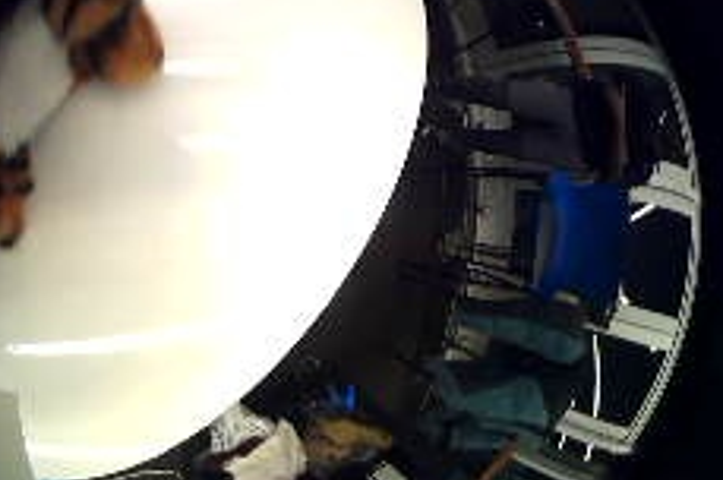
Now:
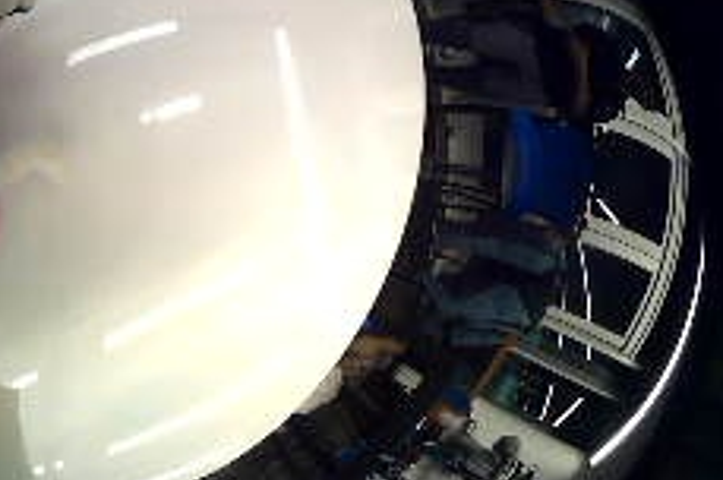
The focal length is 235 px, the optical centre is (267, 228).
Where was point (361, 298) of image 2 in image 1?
[276, 290]
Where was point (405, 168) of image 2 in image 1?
[391, 76]
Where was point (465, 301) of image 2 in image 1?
[477, 397]
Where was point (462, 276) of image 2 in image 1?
[477, 367]
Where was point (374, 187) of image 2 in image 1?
[315, 56]
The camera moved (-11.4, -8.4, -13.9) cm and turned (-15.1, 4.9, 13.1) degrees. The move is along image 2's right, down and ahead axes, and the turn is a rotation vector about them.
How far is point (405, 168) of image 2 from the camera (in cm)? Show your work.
Match in image 1: (391, 76)
Lens distortion: too large to triangulate
Depth ≈ 24.4 cm
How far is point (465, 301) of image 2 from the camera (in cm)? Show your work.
Match in image 1: (477, 397)
Lens distortion: too large to triangulate
Depth ≈ 86.2 cm
